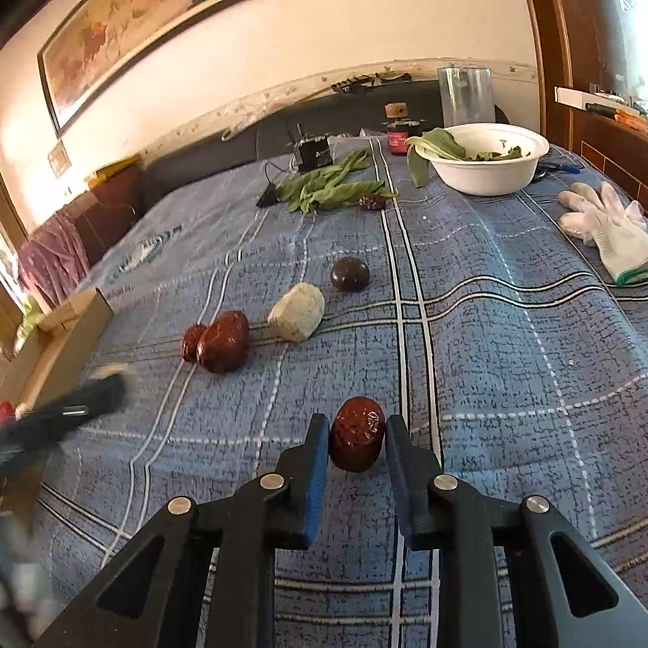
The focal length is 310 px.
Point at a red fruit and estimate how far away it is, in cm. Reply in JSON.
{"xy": [359, 423], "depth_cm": 12.0}
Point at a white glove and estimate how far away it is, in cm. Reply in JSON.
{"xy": [597, 228], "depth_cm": 17.7}
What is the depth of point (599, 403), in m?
0.115
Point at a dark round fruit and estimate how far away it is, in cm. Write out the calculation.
Pixel: (348, 273)
Endpoints: (331, 274), (369, 274)
Size in pixels = 369 - 331 = 38 px
Real size ≈ 2.6 cm
Depth = focal length * real size / size in pixels = 310 * 2.6 / 38 = 21.2 cm
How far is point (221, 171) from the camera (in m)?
1.181
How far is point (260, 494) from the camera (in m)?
0.072
